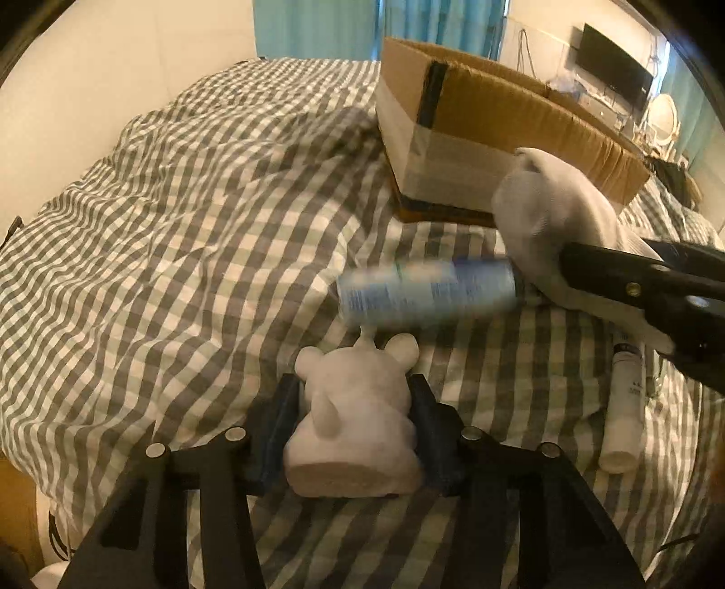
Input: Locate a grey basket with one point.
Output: There isn't a grey basket in this view.
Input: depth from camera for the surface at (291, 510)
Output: 8.7cm.
